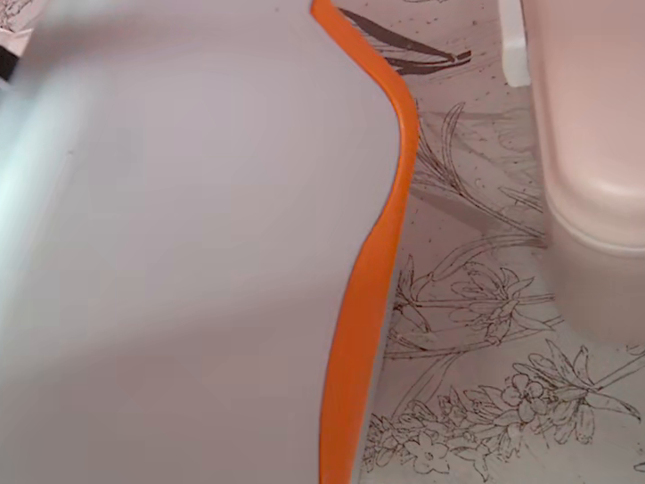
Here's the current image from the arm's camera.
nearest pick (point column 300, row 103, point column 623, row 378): point column 300, row 103
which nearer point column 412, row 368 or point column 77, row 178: point column 77, row 178
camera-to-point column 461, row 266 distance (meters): 0.394
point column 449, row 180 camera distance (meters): 0.417
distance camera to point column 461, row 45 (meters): 0.456
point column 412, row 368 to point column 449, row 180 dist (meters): 0.115
